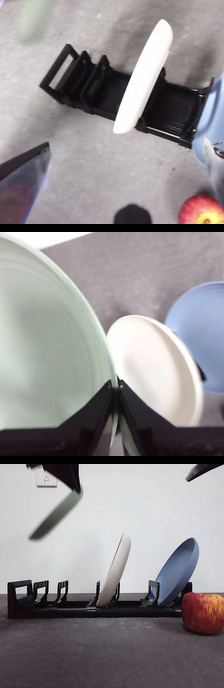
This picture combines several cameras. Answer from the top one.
Going by the hand-eye camera, the hand must shift toward the apple seen at x=203, y=210 down.
Looking through the camera, the apple seen at x=203, y=210 is about 0.303 meters away.
The TCP must translate sideways to align with the apple seen at x=203, y=210, by 0.102 meters to the right.
